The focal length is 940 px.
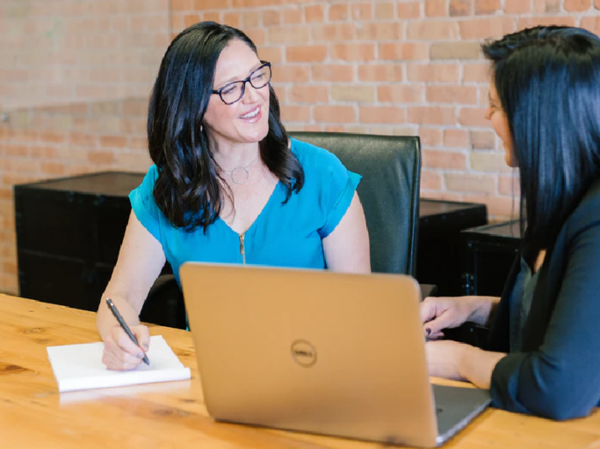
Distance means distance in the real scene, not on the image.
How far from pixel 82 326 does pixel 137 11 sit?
2.32 meters

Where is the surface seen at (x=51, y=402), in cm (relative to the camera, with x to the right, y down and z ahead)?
(-35, 25, 132)

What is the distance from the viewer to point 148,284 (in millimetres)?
1919

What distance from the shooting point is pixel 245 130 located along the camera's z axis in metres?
1.87

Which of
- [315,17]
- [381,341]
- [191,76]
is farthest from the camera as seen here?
[315,17]

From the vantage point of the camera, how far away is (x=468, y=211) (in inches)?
113

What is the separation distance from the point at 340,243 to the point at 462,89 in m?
1.19

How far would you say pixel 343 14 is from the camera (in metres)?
3.22

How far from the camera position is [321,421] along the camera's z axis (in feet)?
3.76

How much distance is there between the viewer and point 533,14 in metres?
2.78

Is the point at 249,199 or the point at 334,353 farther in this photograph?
the point at 249,199

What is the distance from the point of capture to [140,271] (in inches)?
75.1

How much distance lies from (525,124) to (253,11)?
7.77 feet

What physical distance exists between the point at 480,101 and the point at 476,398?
1831mm

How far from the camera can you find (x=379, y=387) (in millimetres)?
1081

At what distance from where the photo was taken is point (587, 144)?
1243 mm

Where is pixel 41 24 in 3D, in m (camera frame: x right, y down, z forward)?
(-1.09, -0.84, 3.93)

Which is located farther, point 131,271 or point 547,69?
point 131,271

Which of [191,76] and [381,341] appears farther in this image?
[191,76]

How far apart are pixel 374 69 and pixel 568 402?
215cm

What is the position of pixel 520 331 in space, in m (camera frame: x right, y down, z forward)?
(0.35, 0.17, 1.51)

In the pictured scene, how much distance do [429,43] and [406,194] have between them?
1133mm

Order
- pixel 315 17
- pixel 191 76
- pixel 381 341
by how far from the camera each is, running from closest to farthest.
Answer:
pixel 381 341 → pixel 191 76 → pixel 315 17
